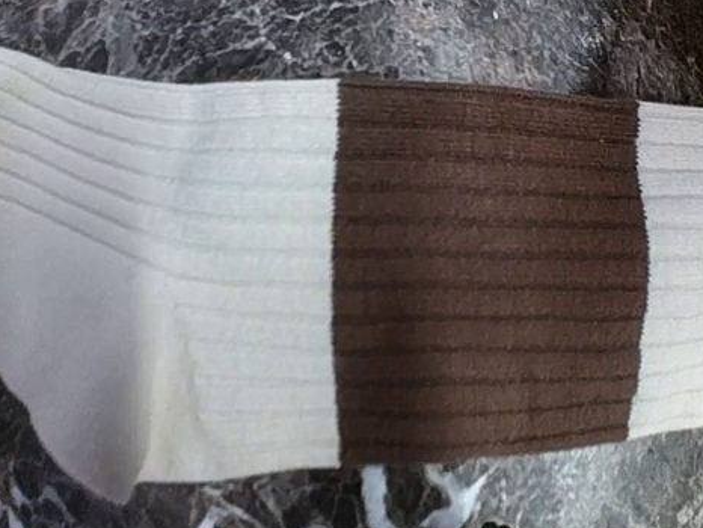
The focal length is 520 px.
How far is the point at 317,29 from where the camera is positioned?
0.335 ft

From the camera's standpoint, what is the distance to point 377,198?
0.100 meters

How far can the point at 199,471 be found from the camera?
0.102 metres

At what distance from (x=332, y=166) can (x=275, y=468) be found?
6.2 centimetres

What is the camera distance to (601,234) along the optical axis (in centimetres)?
10.0

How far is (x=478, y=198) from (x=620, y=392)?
5.3cm

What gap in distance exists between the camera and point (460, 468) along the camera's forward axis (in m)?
0.104

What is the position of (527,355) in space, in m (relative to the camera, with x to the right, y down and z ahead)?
(0.035, 0.018, 0.099)

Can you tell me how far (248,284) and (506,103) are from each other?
64 millimetres

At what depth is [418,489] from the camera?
0.104 m

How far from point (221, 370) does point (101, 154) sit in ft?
0.170

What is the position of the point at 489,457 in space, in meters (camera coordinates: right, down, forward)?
(0.030, 0.041, 0.103)

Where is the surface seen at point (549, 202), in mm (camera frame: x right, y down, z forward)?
(40, -13, 100)

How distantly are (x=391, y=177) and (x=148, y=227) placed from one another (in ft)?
0.163

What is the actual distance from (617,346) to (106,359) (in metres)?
0.108

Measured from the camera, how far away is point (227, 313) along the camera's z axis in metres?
0.099

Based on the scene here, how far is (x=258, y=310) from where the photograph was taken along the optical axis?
9.9cm

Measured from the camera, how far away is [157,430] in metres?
0.102
